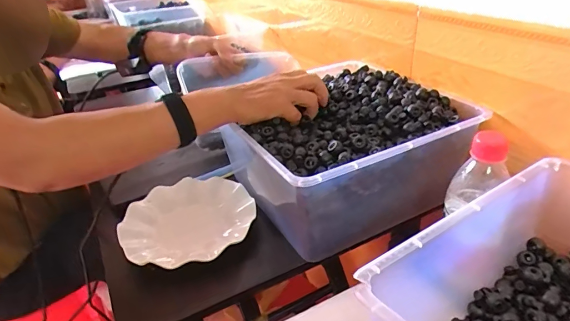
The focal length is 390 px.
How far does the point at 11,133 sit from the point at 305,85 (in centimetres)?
34.3

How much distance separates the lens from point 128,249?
500 millimetres

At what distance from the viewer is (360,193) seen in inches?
18.24

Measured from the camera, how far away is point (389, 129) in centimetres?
49.8

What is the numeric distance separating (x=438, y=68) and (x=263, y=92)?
26.0 cm

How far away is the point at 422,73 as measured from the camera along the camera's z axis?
0.592 meters

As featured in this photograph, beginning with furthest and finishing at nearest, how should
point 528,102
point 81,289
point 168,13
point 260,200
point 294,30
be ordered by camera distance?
point 168,13 → point 294,30 → point 81,289 → point 260,200 → point 528,102

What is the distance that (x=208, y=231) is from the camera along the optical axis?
1.782 feet

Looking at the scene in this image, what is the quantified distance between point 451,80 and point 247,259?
1.237 ft

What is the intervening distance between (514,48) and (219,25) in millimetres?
852

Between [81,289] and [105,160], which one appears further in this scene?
[81,289]

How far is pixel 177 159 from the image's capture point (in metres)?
0.696

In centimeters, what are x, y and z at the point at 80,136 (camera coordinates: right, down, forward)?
(-22.4, -2.6, 42.9)

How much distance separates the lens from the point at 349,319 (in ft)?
1.377

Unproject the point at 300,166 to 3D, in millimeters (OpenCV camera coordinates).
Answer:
(17, 7, 449)

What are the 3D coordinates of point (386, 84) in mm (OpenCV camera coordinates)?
(150, -112, 582)

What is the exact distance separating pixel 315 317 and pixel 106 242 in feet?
1.244

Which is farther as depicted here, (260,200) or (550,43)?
(260,200)

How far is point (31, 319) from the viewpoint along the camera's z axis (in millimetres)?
786

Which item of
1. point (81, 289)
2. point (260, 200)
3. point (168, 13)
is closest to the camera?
point (260, 200)

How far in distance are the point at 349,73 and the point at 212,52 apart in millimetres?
252

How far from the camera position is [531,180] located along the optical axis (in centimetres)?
37.4

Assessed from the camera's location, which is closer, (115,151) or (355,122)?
(115,151)
